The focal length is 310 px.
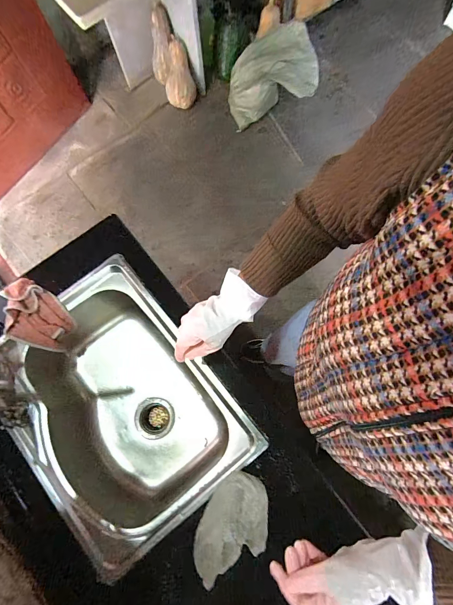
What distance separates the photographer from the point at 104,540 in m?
0.623

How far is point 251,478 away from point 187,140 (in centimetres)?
172.5

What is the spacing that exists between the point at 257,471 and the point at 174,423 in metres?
0.306

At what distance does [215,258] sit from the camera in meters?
1.579

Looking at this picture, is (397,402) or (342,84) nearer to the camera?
(397,402)

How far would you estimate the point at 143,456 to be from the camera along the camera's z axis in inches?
32.57

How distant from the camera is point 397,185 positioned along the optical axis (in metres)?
0.221

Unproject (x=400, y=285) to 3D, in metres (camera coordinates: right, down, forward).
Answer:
(0.128, -0.012, 0.229)

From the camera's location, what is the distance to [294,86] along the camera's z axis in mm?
1753

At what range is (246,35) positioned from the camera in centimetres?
186.9

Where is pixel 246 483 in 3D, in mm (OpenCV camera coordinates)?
(40, 369, 612)

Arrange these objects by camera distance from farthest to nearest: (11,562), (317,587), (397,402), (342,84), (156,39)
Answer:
(342,84)
(156,39)
(11,562)
(317,587)
(397,402)

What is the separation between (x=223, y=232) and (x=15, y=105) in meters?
1.087

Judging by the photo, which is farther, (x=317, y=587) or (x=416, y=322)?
(x=317, y=587)

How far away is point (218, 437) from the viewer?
2.639 feet

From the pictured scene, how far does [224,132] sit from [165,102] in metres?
0.386

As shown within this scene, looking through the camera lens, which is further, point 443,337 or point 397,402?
point 397,402

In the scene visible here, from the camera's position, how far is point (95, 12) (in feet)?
4.897

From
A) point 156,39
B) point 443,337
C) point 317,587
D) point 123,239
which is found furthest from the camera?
point 156,39

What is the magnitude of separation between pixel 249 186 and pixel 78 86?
1024 mm

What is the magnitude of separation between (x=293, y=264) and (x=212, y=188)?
1.387 metres

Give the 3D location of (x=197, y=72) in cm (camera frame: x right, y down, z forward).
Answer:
(-15.4, -122.8, 180.2)

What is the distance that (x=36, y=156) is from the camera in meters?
1.762
